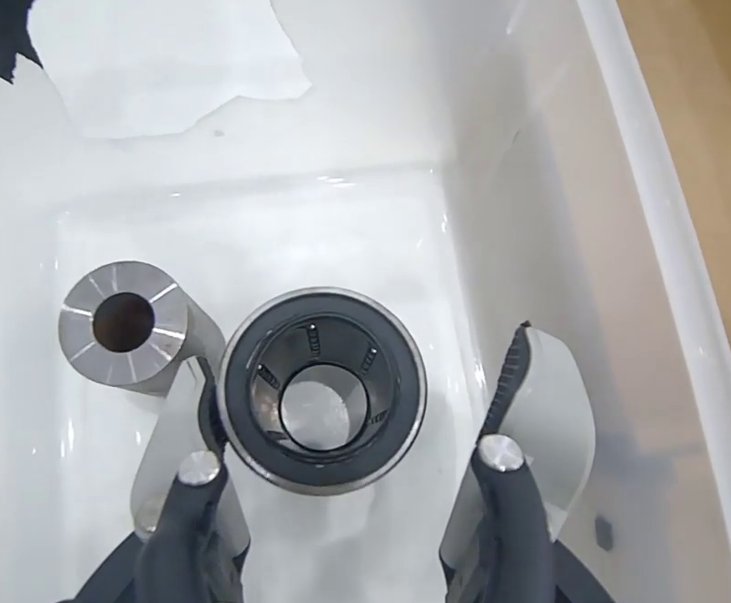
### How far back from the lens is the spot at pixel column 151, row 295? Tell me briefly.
In camera coordinates, the spot at pixel column 151, row 295 has a depth of 0.126m.

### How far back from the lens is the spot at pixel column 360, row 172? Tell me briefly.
In camera coordinates, the spot at pixel column 360, row 172 has a depth of 0.198m.

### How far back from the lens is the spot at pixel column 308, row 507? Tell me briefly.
In camera coordinates, the spot at pixel column 308, row 507 has a depth of 0.157m.

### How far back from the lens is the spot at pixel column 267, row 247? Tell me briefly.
In camera coordinates, the spot at pixel column 267, row 247 has a depth of 0.187m.

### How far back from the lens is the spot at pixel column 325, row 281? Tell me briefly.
In camera coordinates, the spot at pixel column 325, row 281 has a depth of 0.184m.

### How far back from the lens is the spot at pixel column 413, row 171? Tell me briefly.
In camera coordinates, the spot at pixel column 413, row 171 has a depth of 0.200m.

